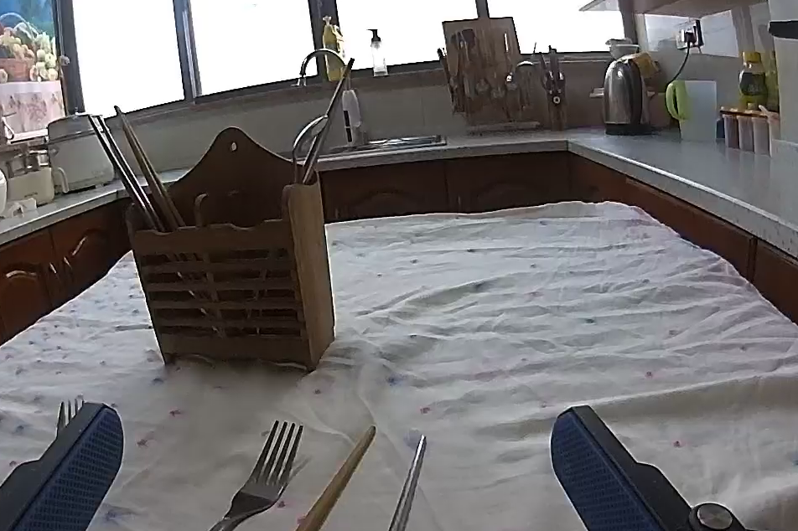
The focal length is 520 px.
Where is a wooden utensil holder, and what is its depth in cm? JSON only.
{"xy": [236, 285], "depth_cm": 37.8}
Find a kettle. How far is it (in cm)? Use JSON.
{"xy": [623, 85], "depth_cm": 125.6}
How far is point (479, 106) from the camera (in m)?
1.664
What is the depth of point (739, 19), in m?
0.979
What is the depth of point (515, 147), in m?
1.331
